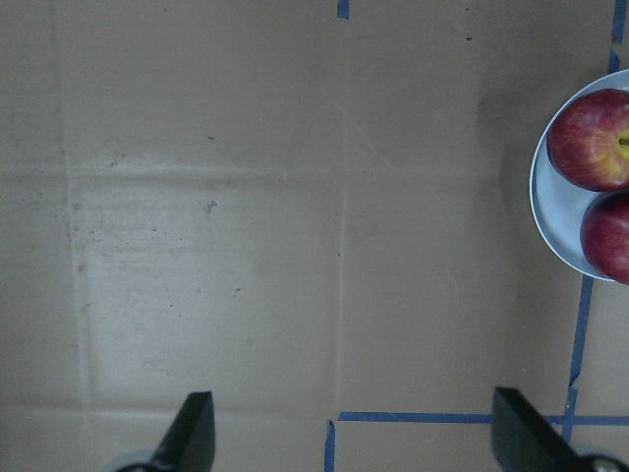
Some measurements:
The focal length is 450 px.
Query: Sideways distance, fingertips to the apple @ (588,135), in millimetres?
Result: Around 190 millimetres to the right.
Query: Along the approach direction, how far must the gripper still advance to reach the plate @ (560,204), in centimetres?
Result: 25.4 centimetres in the pointing direction.
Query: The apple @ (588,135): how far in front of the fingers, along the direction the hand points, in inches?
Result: Roughly 7.4 inches.
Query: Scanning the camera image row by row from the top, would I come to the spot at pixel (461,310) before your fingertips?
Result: Yes.
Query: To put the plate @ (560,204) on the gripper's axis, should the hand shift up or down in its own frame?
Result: It's up in the gripper's frame.
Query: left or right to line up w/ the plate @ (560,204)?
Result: Should be right.
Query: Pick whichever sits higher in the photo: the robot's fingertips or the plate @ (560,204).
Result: The plate @ (560,204) is higher in the photo.
